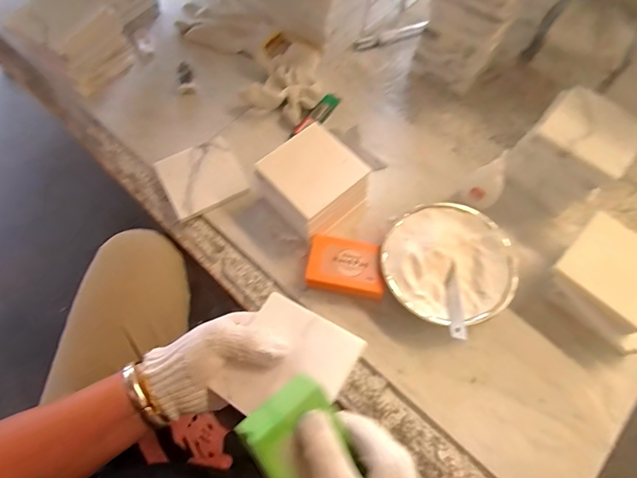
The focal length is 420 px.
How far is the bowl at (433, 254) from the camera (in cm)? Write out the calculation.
Endpoints: (379, 262), (517, 262)
Physical size ≈ 16.3 cm
Apparent size = 517 − 379 = 138 px
Depth = focal length × physical size ÷ apparent size = 420 × 16.3 ÷ 138 = 49.6 cm
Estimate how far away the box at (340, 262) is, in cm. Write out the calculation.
Endpoints: (305, 269), (384, 283)
Physical size ≈ 9.6 cm
Apparent size = √((384 − 305)² + (283 − 269)²) = 80 px
Depth = focal length × physical size ÷ apparent size = 420 × 9.6 ÷ 80 = 50.4 cm
